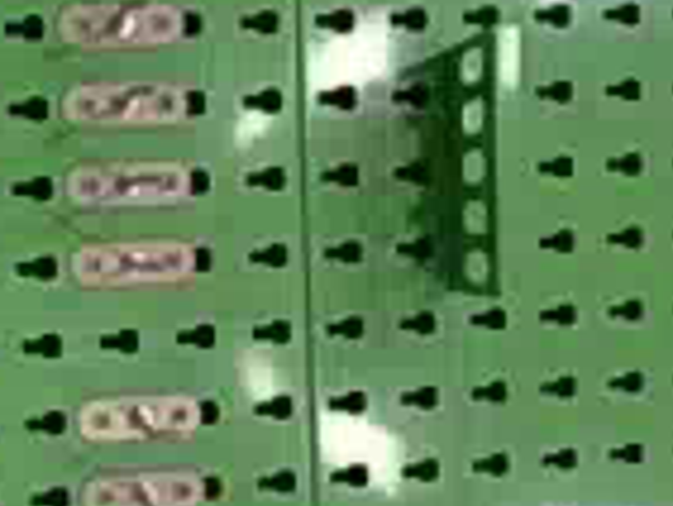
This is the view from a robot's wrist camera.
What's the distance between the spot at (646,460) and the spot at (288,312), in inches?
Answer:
Around 12.0 in, point to point.
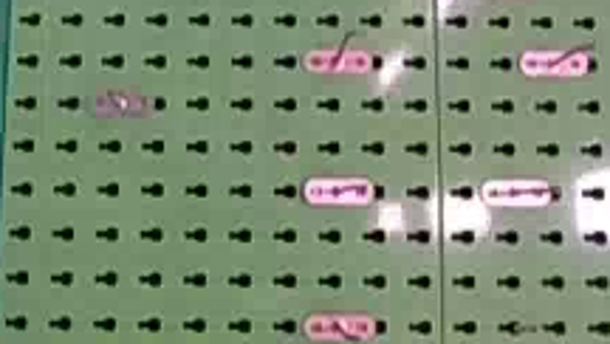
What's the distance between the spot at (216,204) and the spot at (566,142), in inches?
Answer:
Around 17.6 in, point to point.
